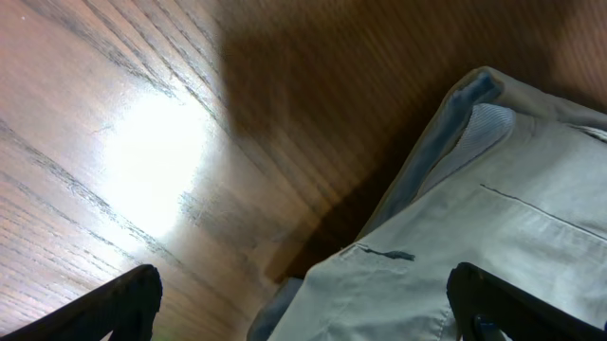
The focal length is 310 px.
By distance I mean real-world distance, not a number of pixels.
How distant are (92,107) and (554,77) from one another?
219 millimetres

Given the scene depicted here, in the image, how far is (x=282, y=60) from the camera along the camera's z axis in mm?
134

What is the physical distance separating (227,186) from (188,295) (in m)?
0.080

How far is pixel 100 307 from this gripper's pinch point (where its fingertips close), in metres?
0.053

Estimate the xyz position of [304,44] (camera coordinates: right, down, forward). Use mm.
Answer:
(0, -55, 132)

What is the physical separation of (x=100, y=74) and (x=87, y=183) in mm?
55

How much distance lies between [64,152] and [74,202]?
0.027 metres

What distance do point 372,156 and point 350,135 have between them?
0.017m

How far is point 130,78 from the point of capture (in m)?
0.130

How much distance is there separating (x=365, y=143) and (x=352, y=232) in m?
0.055

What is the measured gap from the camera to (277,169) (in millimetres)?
157

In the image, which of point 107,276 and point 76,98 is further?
point 107,276

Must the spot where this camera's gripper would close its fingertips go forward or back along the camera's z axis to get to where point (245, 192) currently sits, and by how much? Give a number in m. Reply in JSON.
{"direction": "forward", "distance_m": 0.065}

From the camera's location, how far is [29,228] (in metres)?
0.155

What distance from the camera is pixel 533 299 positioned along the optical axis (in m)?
0.067

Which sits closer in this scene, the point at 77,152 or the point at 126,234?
the point at 77,152

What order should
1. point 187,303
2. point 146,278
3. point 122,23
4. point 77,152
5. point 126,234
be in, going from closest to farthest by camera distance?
point 146,278
point 122,23
point 77,152
point 126,234
point 187,303

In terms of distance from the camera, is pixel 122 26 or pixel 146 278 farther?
pixel 122 26

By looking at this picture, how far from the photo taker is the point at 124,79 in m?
0.130

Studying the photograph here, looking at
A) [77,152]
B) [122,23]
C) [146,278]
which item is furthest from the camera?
[77,152]

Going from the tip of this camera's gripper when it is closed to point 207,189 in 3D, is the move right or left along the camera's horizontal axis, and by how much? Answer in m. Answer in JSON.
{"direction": "left", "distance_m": 0.049}

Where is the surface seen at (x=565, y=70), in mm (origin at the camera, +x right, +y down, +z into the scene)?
(129, -50, 151)

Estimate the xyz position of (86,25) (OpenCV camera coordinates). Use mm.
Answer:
(-86, -58, 120)

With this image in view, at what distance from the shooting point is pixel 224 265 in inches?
7.08

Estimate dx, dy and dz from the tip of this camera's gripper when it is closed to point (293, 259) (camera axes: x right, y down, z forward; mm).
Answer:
(-6, 19, 88)

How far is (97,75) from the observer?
0.421ft

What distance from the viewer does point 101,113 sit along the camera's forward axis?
135 mm
